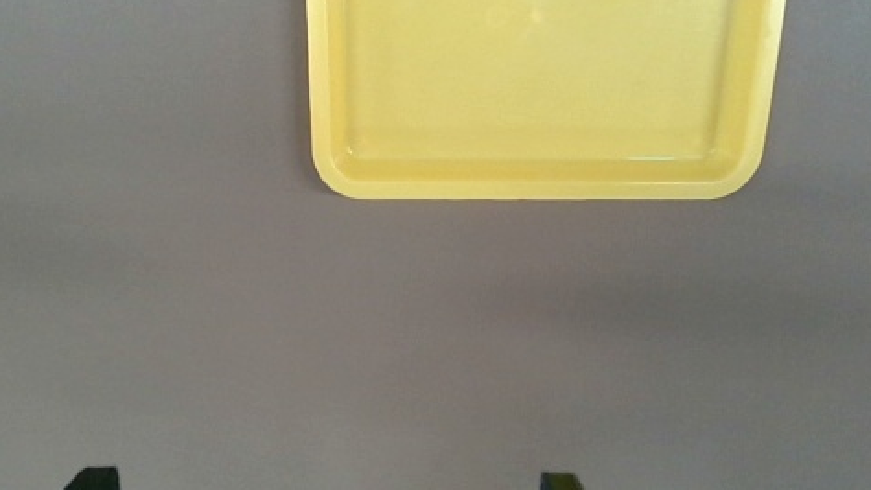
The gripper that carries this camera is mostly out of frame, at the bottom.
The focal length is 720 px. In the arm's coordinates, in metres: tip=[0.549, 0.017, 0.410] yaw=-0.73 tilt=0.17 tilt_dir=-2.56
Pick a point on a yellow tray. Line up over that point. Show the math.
Yellow tray: pixel (555, 4)
Spot straight below the gripper: (387, 157)
Error right in the picture: about 0.125 m
Error up in the picture: about 0.113 m
Picture right, in the arm's axes = (cos(yaw), sin(yaw)) = (cos(-0.73), sin(-0.73)) = (0.745, -0.667)
Picture up, in the arm's axes = (-sin(yaw), cos(yaw)) = (0.667, 0.745)
Move = error right * picture right + error up * picture up = 0.125 * (0.745, -0.667) + 0.113 * (0.667, 0.745) = (0.168, 0.001) m
Goal = tip + move = (0.549, 0.017) + (0.168, 0.001) = (0.717, 0.018) m
Distance to move = sqrt(0.168^2 + 0.001^2) = 0.168 m
Lined up before moving (within 0.02 m)? 0.168 >= 0.02, so no
